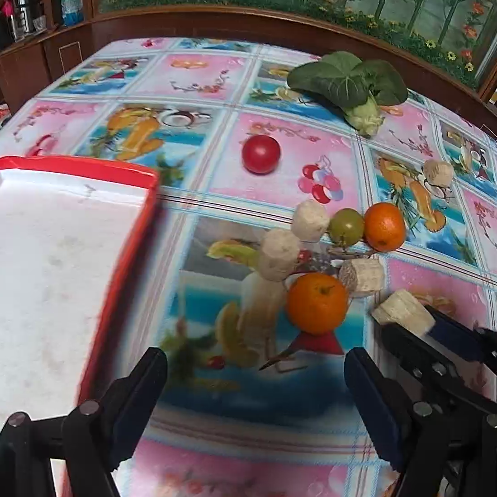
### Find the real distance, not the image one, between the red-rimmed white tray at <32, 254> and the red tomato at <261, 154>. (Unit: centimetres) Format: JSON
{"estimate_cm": 18.6}

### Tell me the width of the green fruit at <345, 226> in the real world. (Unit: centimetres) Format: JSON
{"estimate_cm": 2.4}

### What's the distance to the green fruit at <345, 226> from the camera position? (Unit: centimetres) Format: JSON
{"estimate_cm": 17.5}

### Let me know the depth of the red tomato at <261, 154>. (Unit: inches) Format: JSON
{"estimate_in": 7.7}

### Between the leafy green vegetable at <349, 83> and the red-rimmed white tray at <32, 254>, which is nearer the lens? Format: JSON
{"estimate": "red-rimmed white tray"}

